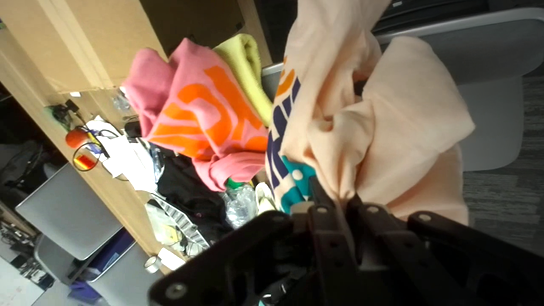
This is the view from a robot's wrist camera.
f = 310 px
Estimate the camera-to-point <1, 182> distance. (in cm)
roughly 294.2 cm

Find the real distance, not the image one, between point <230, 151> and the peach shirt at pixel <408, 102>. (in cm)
roughly 23.8 cm

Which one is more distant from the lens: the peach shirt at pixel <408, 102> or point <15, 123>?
point <15, 123>

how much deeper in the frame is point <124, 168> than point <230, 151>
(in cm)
roughly 91.8 cm

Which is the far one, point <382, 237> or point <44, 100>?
point <44, 100>

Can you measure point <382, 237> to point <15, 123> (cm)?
roughly 308.7 cm

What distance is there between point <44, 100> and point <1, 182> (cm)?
roughly 242.3 cm

